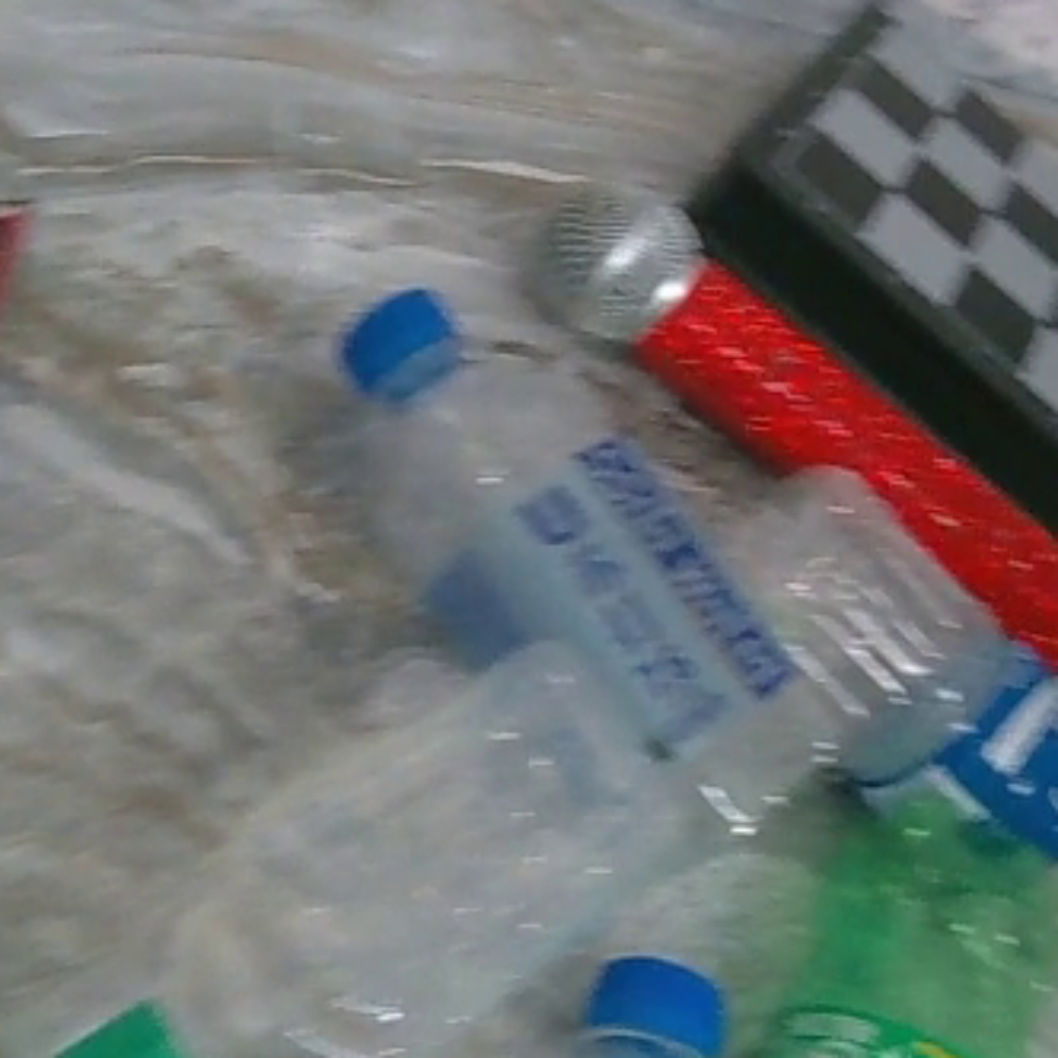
**Question:** how long is the thing, the blue cap seen at [658, 999]
In cm, please. Return JSON.
**Answer:** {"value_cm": 2.8}

**Question:** What gripper opening do I need for the blue cap seen at [658, 999]? In cm, please. Return JSON.
**Answer:** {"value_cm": 1.6}

